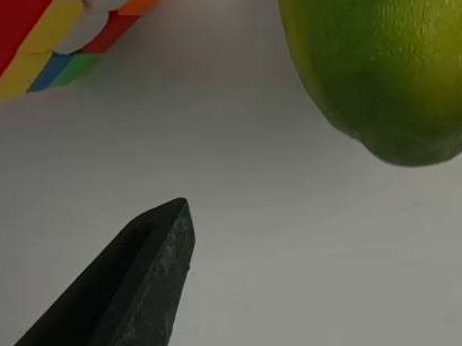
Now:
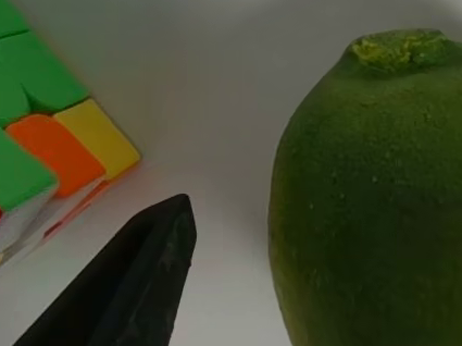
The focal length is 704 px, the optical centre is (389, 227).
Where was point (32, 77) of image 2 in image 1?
out of view
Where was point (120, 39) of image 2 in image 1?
out of view
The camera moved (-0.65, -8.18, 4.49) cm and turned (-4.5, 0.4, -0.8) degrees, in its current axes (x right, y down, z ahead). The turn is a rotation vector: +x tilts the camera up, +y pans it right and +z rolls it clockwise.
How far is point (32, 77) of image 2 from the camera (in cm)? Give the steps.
Same point in image 1: out of view, so can't triangulate
Depth ≈ 15.3 cm
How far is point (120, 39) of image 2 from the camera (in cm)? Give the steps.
Same point in image 1: out of view, so can't triangulate
Depth ≈ 16.5 cm
